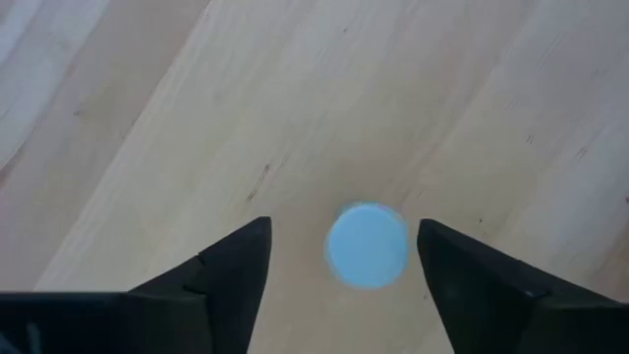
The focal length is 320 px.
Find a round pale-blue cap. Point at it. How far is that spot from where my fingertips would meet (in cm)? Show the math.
Where the fingertips would meet: pixel (347, 235), depth ≈ 11.0 cm
Round pale-blue cap: pixel (369, 247), depth ≈ 9.9 cm
Ahead = object depth − fingertip depth = 9.9 − 11.0 = -1.1 cm
Right of the fingertips ≈ 0.6 cm
Down from the fingertips ≈ 0.2 cm
Straight-line distance = √(ahead² + right² + down²) = √((-1.1)² + 0.6² + 0.2²) = 1.3 cm
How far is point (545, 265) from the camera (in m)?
0.155
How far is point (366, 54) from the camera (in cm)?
16.0
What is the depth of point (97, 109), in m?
0.171
